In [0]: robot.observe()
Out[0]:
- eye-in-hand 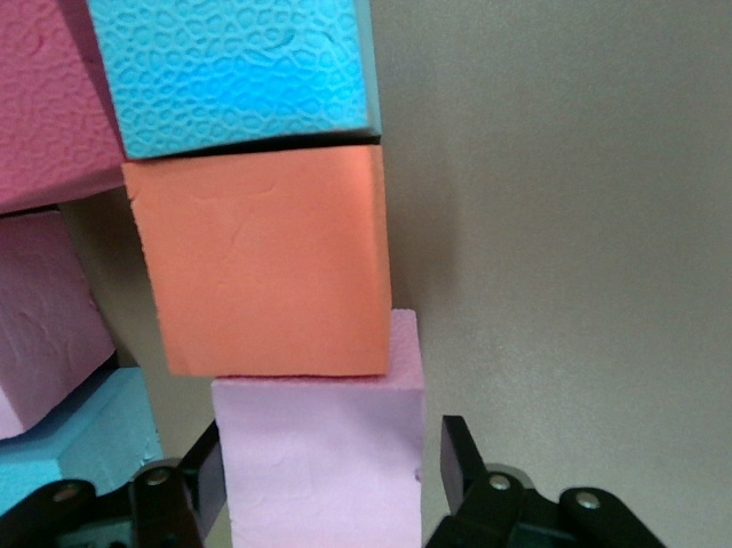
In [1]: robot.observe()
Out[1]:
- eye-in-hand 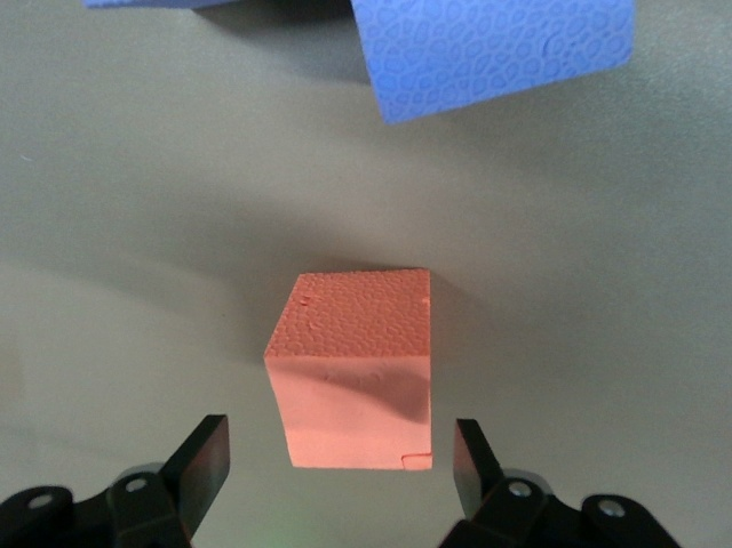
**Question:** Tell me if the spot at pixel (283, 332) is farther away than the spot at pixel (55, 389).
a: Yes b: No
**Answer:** b

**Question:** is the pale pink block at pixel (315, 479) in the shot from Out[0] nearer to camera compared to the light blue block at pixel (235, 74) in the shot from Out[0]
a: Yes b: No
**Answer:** b

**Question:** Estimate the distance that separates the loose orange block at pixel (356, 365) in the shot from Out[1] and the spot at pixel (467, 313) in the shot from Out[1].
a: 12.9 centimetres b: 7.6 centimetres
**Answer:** b

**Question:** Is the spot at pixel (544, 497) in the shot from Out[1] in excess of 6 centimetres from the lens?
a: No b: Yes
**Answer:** b

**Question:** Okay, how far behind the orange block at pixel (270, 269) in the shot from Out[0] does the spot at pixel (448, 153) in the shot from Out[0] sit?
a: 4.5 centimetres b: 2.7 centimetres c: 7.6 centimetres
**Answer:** a

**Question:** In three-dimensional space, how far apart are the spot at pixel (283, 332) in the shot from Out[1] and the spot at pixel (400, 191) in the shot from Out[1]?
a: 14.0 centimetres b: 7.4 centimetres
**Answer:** b

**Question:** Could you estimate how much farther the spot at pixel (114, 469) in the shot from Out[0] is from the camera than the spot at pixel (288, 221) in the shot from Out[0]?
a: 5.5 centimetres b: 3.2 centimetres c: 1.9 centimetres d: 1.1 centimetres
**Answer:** a

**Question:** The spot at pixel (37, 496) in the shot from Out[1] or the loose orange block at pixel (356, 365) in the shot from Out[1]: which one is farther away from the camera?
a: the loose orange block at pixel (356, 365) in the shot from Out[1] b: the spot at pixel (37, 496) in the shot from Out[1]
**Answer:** a

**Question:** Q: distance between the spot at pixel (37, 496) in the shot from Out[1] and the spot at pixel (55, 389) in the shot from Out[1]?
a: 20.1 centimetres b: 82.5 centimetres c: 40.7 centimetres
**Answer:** a

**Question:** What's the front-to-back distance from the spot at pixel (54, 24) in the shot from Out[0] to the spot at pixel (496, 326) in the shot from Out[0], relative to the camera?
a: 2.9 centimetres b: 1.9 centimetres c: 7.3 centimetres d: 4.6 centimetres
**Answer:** c

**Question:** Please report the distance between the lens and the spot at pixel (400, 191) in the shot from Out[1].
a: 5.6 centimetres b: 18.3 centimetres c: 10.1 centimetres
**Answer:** b

